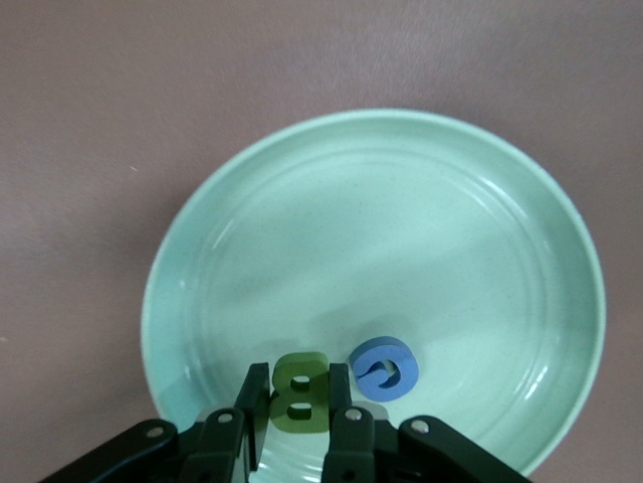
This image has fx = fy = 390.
**Question:** In this picture, how far from the camera is the pale green plate @ (402, 231) (cm)?
**Answer:** 17.7 cm.

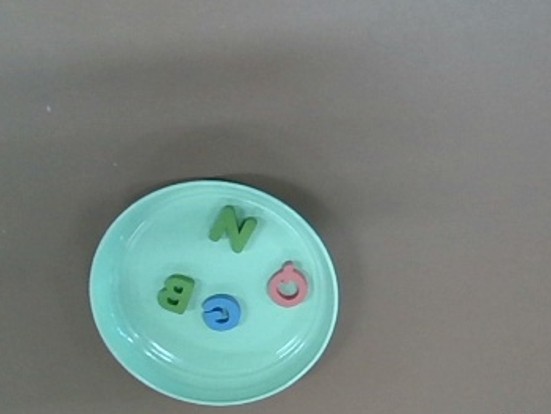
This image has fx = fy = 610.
**Question:** In this picture, how far from the camera is the spot at (117, 119) (cm)?
**Answer:** 49.5 cm.

